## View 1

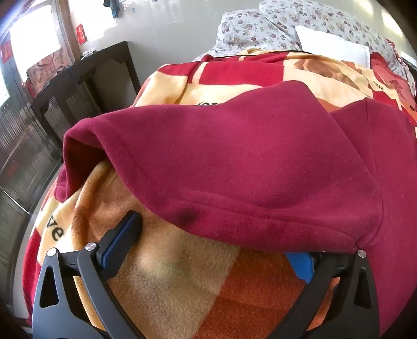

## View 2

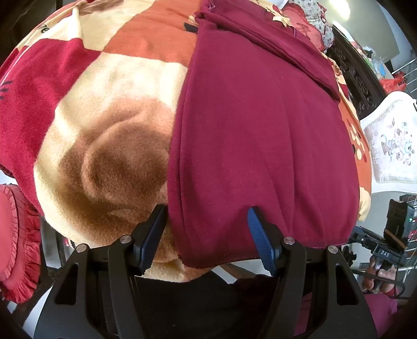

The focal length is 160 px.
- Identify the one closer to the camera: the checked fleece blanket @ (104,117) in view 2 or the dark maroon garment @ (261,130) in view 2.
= checked fleece blanket
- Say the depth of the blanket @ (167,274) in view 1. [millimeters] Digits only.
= 82
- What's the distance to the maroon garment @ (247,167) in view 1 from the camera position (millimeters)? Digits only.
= 103
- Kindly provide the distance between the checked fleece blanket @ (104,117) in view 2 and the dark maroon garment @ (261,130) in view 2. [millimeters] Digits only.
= 144
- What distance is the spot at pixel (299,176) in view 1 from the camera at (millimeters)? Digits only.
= 87
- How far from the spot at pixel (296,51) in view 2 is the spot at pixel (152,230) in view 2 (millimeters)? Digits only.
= 411
